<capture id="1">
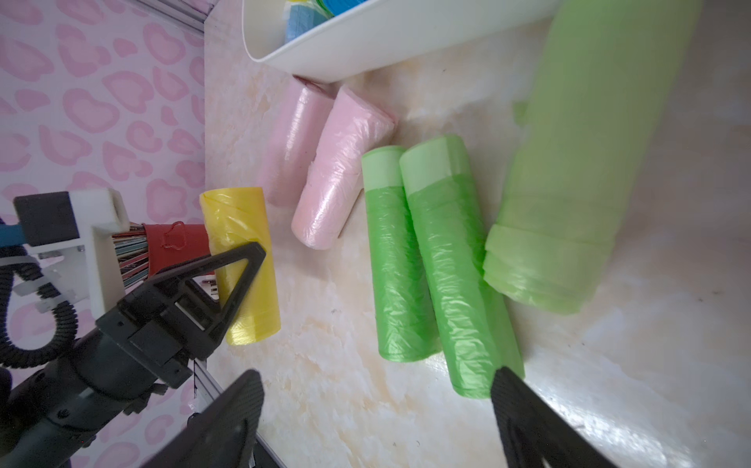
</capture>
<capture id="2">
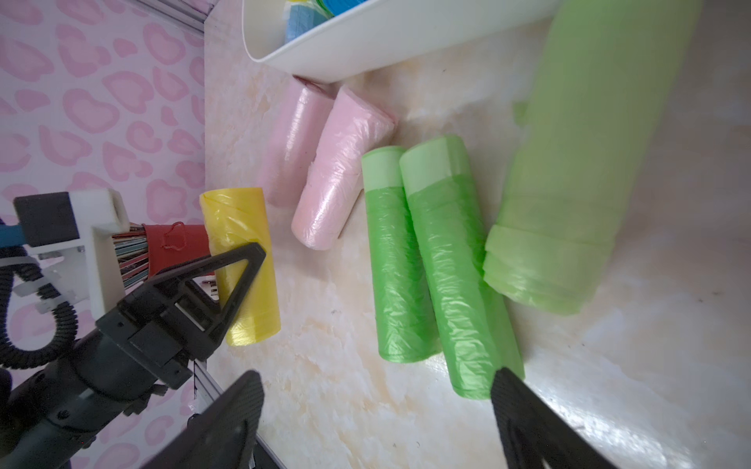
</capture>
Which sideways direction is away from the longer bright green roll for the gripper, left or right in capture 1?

Left.

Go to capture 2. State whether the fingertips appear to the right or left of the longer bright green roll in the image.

Left.

